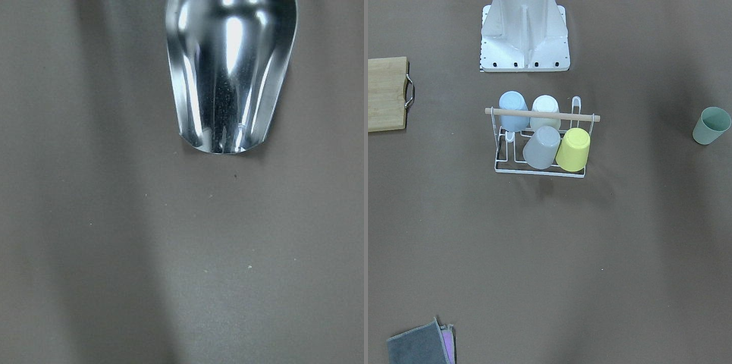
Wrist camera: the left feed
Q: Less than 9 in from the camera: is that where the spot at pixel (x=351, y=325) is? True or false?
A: False.
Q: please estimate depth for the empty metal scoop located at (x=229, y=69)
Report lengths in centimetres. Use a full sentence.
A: From where the picture was taken, the empty metal scoop located at (x=229, y=69) is about 27.1 cm away.
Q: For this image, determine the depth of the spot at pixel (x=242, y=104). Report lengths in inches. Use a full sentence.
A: The spot at pixel (x=242, y=104) has a depth from the camera of 10.9 in.
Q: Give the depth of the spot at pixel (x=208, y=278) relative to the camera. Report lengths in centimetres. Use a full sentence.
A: Along the camera's viewing axis, the spot at pixel (x=208, y=278) is 30.5 cm out.
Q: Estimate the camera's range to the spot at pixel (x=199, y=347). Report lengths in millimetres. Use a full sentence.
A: The distance from the camera to the spot at pixel (x=199, y=347) is 308 mm.
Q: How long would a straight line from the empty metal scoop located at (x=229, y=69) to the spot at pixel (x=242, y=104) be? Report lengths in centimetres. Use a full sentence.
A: The segment joining the empty metal scoop located at (x=229, y=69) and the spot at pixel (x=242, y=104) has a length of 2.9 cm.
